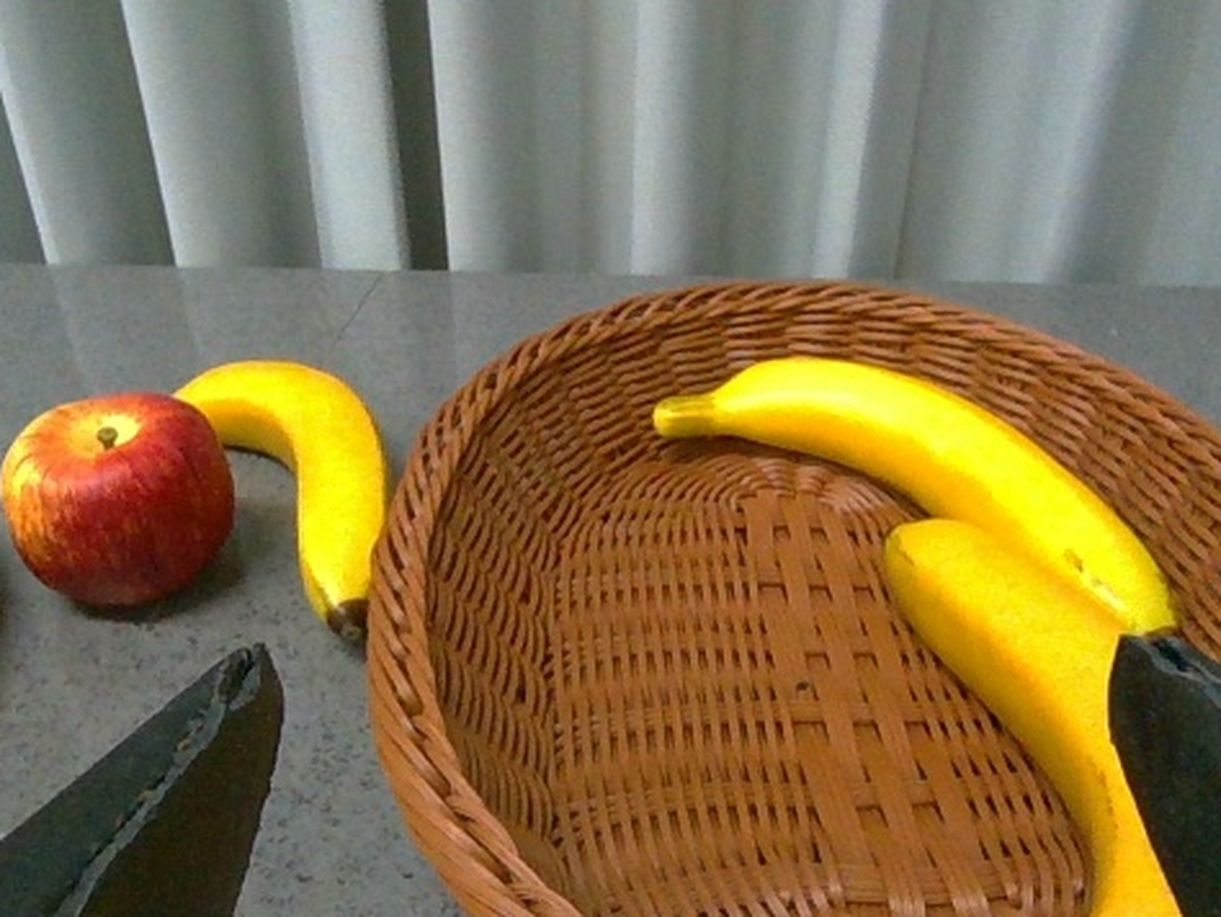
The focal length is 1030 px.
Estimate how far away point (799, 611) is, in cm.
33.4
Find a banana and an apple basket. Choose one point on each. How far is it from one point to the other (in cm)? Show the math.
Banana: at (897, 426), depth ≈ 37.1 cm
Apple basket: at (686, 766), depth ≈ 27.9 cm
Difference across the image ≈ 12.7 cm
Depth difference = 37.1 − 27.9 = 9.2 cm
Distance = √(difference across the image² + depth difference²) = √(12.7² + 9.2²) = 15.7 cm
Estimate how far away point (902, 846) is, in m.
0.257
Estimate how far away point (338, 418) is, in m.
0.402
